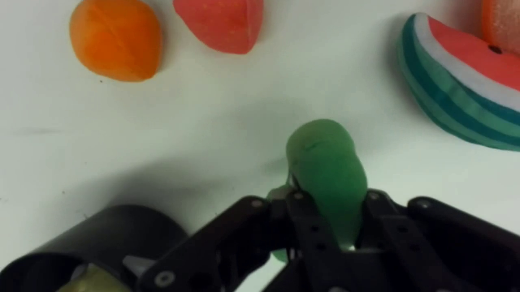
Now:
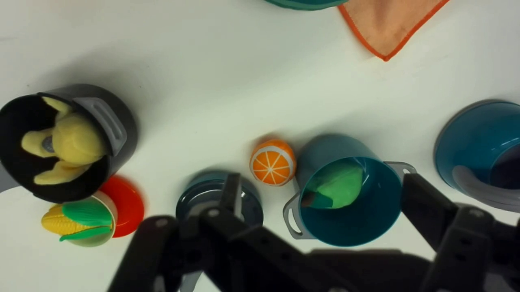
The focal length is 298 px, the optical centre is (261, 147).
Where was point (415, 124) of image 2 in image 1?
out of view
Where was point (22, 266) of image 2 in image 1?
out of view
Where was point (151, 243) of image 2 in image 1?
on the gripper
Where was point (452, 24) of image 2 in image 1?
out of view
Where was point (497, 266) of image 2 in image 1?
on the gripper
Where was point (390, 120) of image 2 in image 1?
out of view
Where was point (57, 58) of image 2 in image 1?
[111, 163]
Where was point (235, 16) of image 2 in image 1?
[378, 137]
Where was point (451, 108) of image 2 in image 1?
out of view
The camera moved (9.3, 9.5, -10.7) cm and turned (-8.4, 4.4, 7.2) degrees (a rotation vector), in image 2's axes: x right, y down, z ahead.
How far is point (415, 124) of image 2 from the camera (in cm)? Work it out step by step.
In image 1: out of view, so can't triangulate
Estimated depth ≈ 37.6 cm
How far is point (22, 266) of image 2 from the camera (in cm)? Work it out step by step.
In image 1: out of view, so can't triangulate
Estimated depth ≈ 44.2 cm
